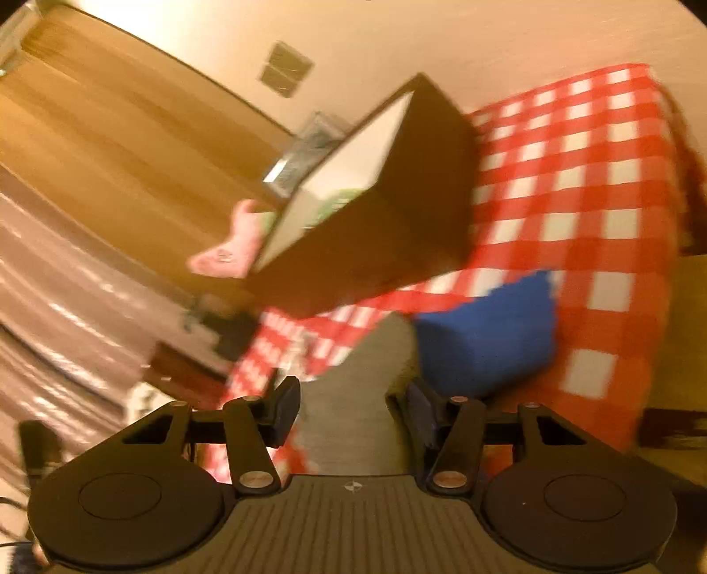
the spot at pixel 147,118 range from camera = 62.1 cm
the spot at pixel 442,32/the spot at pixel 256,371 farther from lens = the spot at pixel 256,371
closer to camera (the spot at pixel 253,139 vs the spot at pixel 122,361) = the spot at pixel 253,139
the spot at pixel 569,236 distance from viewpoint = 21.3 cm
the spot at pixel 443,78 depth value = 41.0 cm
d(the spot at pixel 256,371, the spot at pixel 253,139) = 58.7 cm
